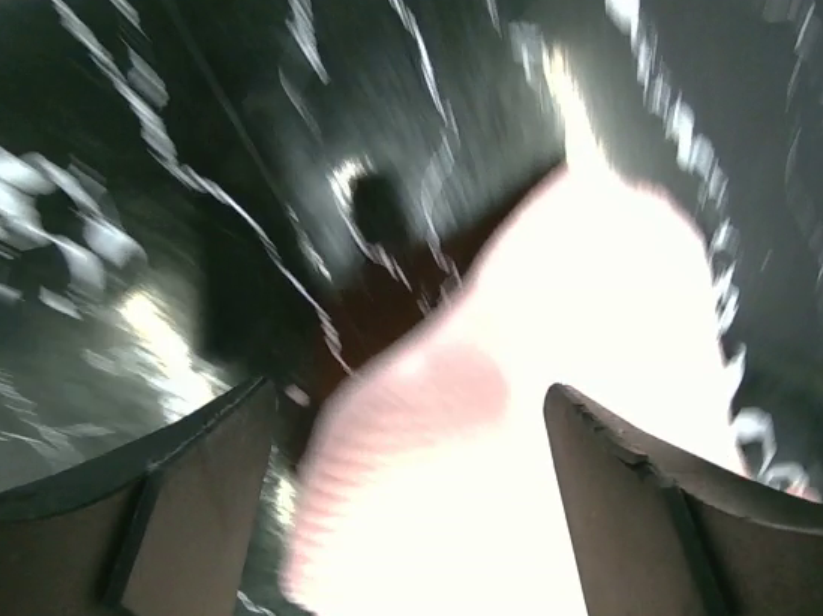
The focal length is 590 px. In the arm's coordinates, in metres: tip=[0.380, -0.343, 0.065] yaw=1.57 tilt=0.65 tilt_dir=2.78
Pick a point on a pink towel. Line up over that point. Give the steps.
Pink towel: pixel (430, 561)
Spot straight below the gripper: (373, 339)
Error right in the image ≈ 0.023 m
Error up in the image ≈ -0.093 m
Image right, in the arm's axes = (cos(yaw), sin(yaw)) = (cos(1.57), sin(1.57)) = (0.001, 1.000)
Image up, in the arm's axes = (-sin(yaw), cos(yaw)) = (-1.000, 0.001)
Move = error right × image right + error up × image up = 0.023 × (0.001, 1.000) + (-0.093) × (-1.000, 0.001) = (0.093, 0.023) m
Target = tip + move = (0.380, -0.343) + (0.093, 0.023) = (0.473, -0.320) m
Length of the move = √(0.093² + 0.023²) = 0.096 m
Lined up before moving (within 0.02 m)? 0.096 ≥ 0.02, so no
